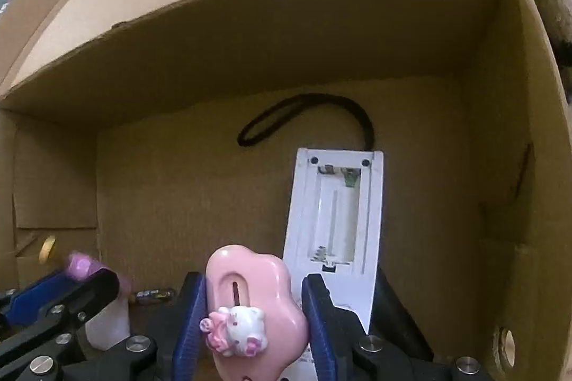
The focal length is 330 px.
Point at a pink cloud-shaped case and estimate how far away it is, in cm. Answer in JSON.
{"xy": [248, 295], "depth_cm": 11.0}
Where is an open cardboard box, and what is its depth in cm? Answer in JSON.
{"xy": [518, 152], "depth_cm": 9.8}
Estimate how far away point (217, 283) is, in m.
0.115
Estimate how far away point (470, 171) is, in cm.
15.5
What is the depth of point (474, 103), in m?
0.139
